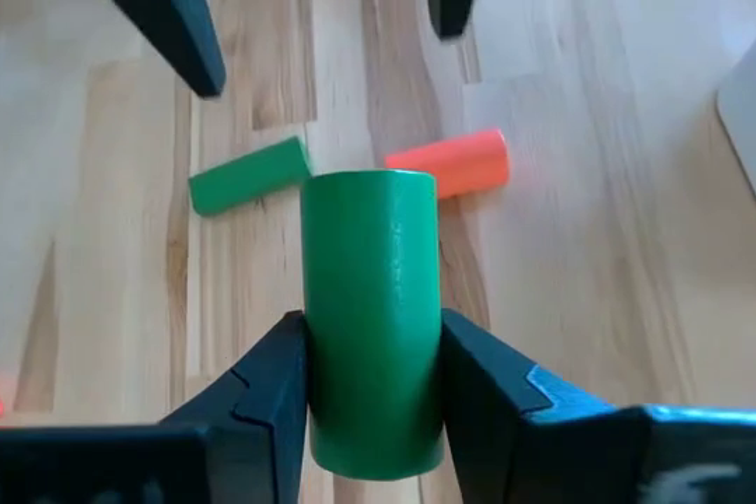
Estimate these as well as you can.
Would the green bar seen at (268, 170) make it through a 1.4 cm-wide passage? No
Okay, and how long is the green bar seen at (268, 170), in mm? Roughly 76 mm at its longest.
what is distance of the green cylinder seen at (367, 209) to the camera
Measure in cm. Maybe 9.0 cm.
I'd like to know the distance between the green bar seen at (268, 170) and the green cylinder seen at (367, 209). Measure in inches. My estimate is 7.5 in.
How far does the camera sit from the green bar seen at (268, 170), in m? Close to 0.272 m.
